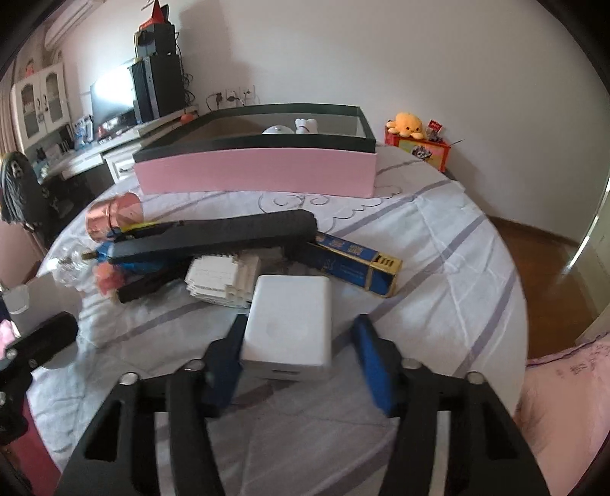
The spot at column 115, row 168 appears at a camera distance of 83 centimeters.
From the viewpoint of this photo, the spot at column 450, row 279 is 14 centimeters away.
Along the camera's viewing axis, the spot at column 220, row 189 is 23 centimeters out.
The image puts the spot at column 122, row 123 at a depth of 103 centimeters.
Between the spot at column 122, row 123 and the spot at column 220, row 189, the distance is 159 centimeters.
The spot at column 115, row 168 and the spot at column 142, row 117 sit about 30 centimeters from each other.
